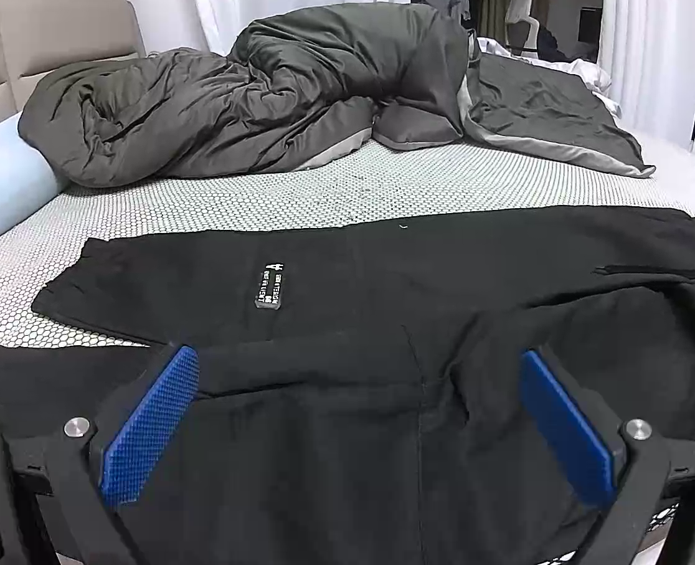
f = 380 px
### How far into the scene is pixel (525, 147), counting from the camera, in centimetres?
approx. 76.4 cm

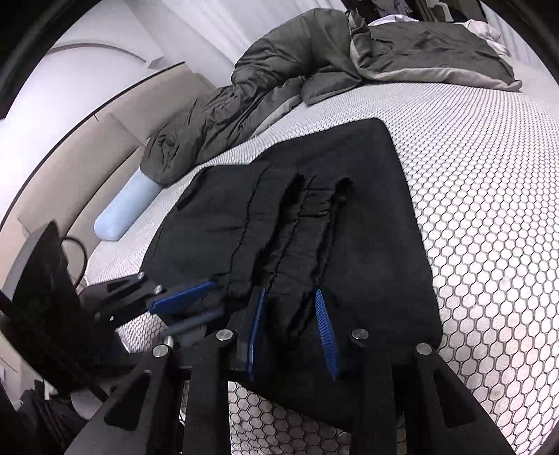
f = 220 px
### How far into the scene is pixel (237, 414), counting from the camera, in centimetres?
approx. 11.0 cm

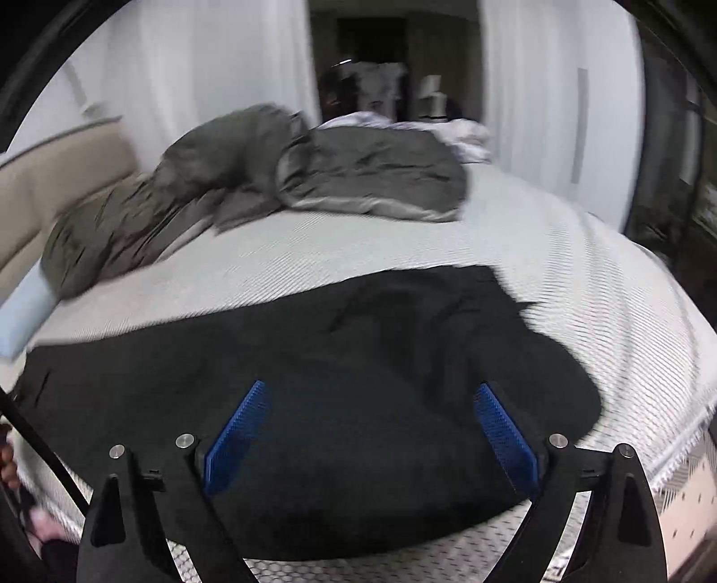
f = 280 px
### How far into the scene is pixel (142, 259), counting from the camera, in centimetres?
approx. 54.1 cm

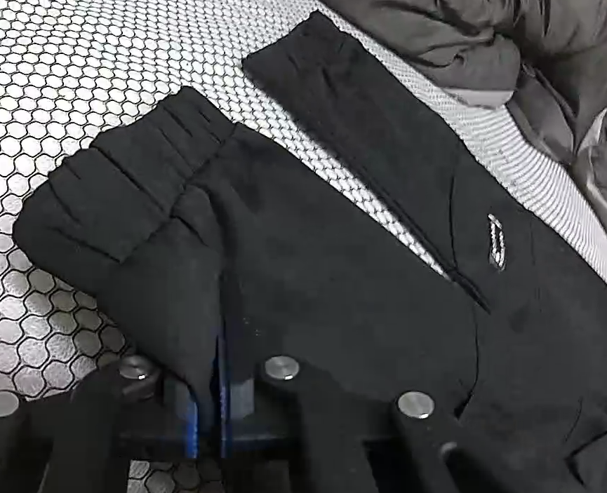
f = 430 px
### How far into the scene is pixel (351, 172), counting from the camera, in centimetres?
approx. 28.7 cm

